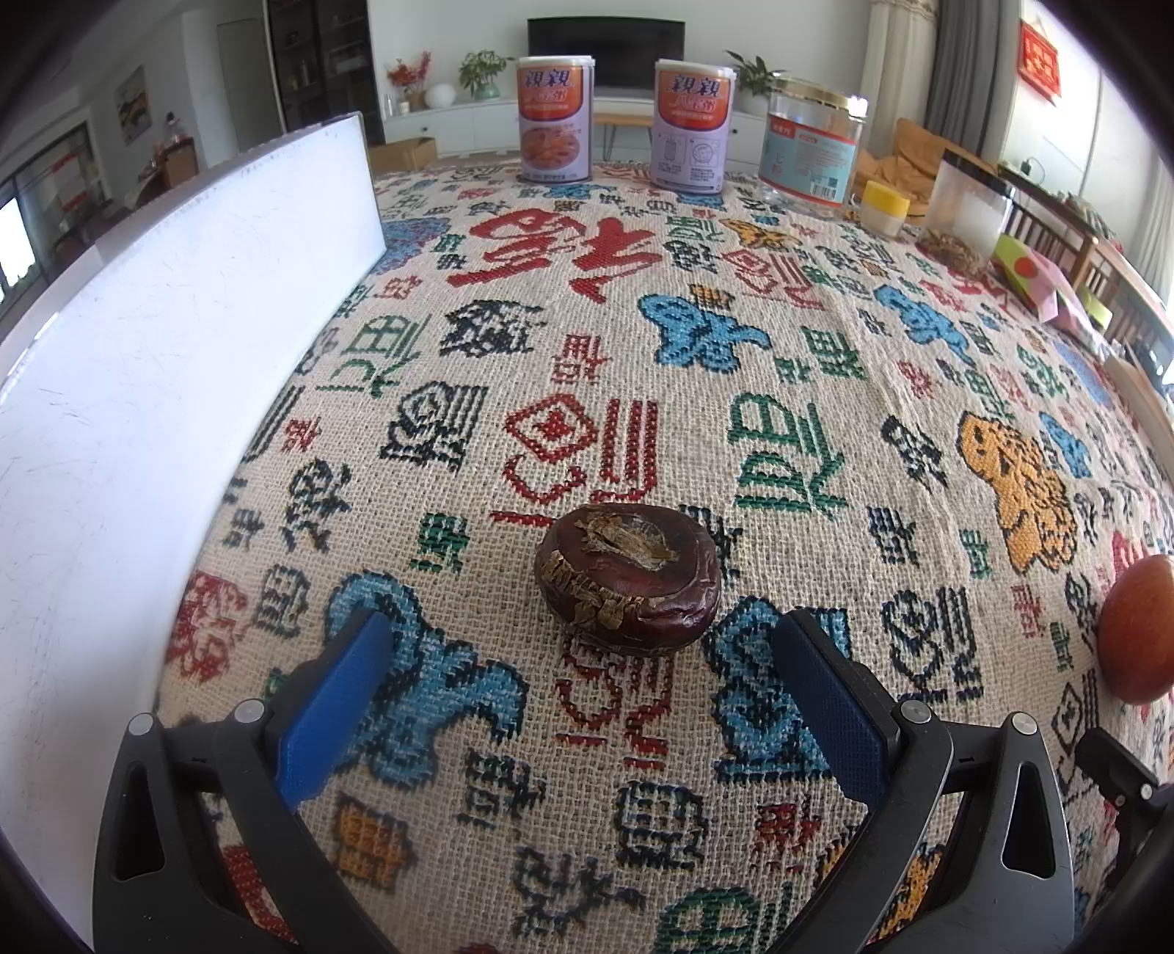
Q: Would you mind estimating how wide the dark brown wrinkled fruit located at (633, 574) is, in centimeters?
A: 4.1
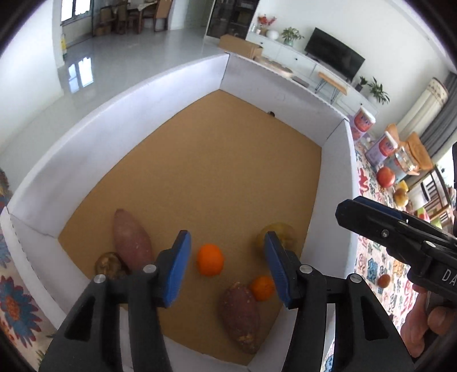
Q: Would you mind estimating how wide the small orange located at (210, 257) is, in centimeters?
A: 2.8
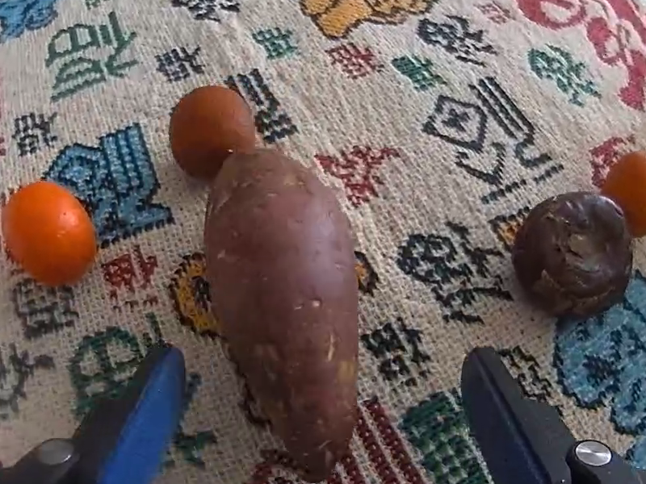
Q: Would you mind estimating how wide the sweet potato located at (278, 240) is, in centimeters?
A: 3.4
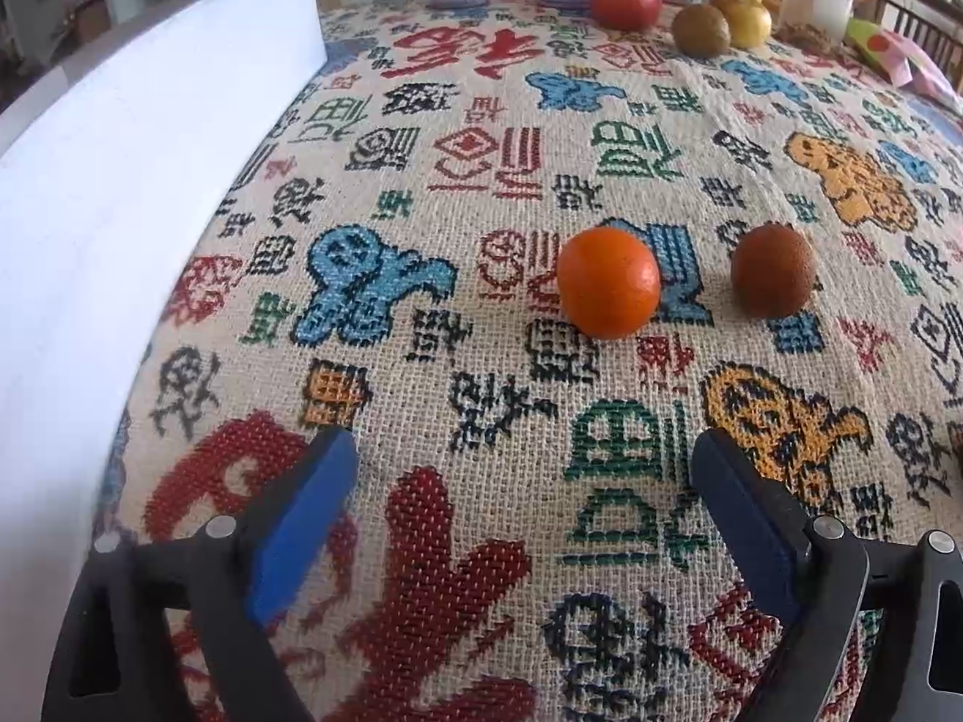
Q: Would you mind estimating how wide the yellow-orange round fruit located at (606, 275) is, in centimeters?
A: 2.9
